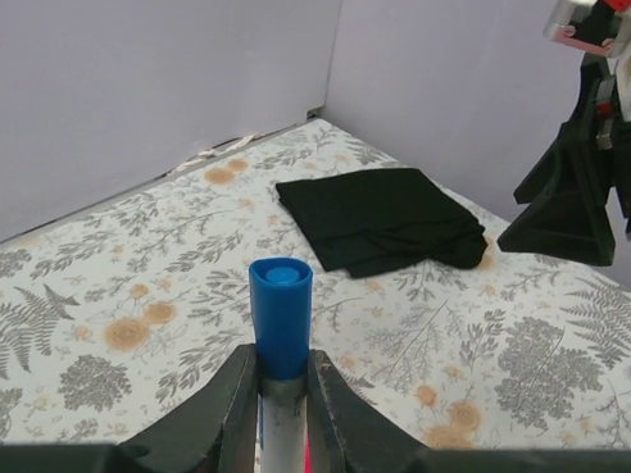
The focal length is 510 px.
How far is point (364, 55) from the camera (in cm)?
77.5
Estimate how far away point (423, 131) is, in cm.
76.6
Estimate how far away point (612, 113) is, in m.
0.276
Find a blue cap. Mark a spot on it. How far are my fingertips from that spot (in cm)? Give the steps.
Where the fingertips would meet: pixel (281, 360), depth ≈ 14.9 cm
Blue cap: pixel (280, 281), depth ≈ 13.4 cm
Ahead = object depth − fingertip depth = 13.4 − 14.9 = -1.5 cm
Right of the fingertips ≈ 0.0 cm
Down from the fingertips ≈ -2.3 cm
Total distance = √(ahead² + right² + down²) = √((-1.5)² + 0.0² + (-2.3)²) = 2.7 cm
